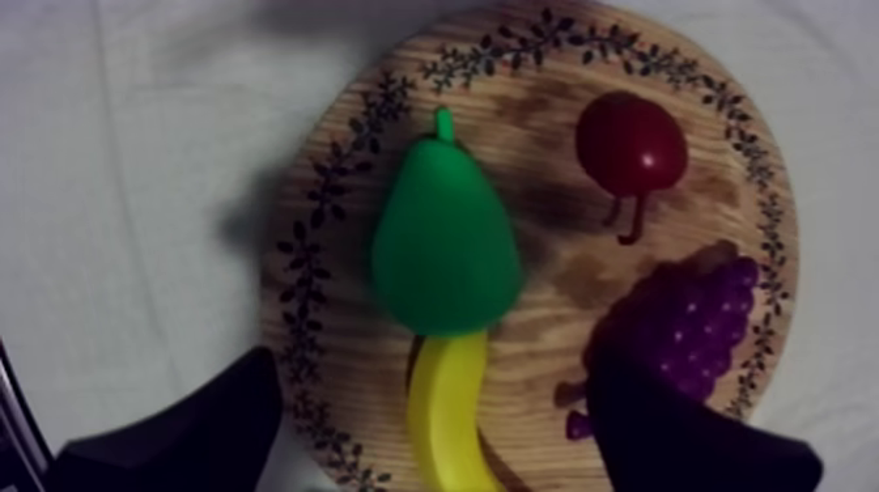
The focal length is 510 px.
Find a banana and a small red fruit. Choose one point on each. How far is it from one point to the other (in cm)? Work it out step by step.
Banana: at (445, 420), depth ~ 21.5 cm
Small red fruit: at (632, 141), depth ~ 20.2 cm
Gap across the image ~ 14.4 cm
Depth gap = 21.5 - 20.2 = 1.3 cm
Total distance = sqrt(gap across the image**2 + depth gap**2) = sqrt(14.4**2 + 1.3**2) = 14.5 cm
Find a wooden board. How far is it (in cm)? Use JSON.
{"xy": [327, 198], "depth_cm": 21.9}
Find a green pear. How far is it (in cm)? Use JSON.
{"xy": [445, 249], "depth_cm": 19.4}
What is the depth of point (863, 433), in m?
0.335
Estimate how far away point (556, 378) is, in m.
0.259
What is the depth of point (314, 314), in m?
0.227
